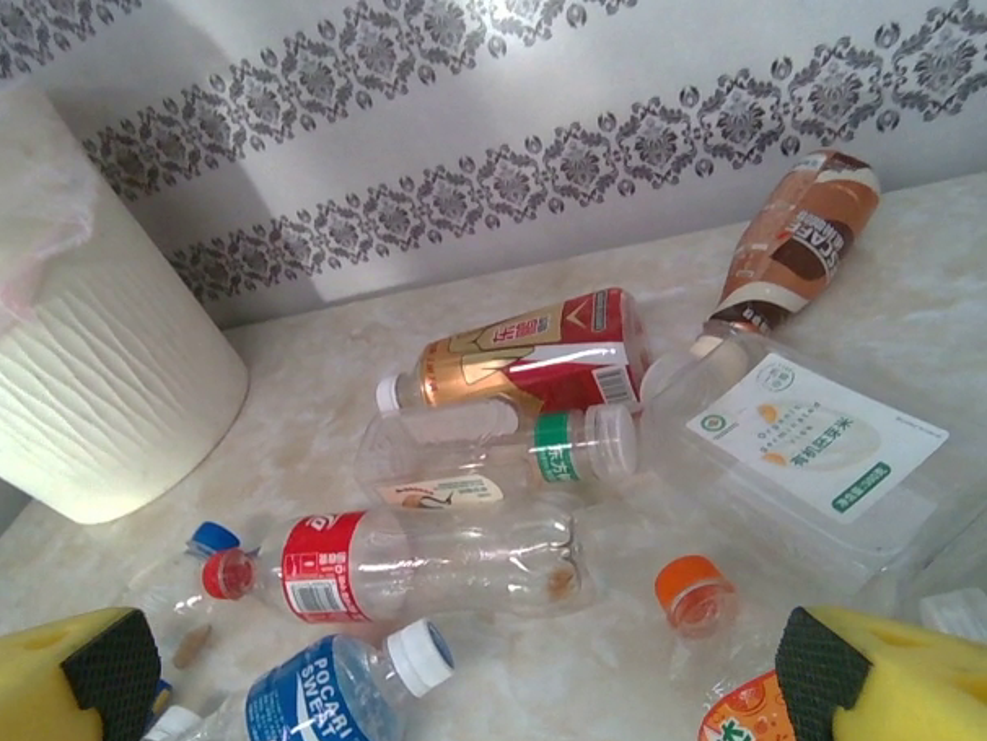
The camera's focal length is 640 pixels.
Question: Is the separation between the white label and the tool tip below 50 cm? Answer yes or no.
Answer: Yes.

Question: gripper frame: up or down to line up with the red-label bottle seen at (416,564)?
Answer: Down.

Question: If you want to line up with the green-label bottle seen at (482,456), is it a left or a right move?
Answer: Right.

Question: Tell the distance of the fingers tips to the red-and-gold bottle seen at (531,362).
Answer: 29.5 cm.

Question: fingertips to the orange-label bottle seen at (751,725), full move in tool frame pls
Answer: 9.5 cm right, 11.8 cm down, 7.3 cm forward.

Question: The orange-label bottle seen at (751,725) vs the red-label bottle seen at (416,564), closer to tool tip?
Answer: The orange-label bottle.

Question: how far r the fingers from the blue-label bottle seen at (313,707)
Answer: 21.8 cm.

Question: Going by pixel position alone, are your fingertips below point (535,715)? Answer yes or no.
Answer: No.

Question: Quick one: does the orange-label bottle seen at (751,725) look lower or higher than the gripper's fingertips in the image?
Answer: Lower.

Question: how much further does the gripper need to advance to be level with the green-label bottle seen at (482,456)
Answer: 25.3 cm.

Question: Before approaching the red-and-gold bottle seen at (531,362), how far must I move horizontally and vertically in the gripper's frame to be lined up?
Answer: 3.9 cm right, 7.4 cm down.

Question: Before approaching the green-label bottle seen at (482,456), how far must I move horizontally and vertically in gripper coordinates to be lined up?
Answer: 1.0 cm right, 12.1 cm down.

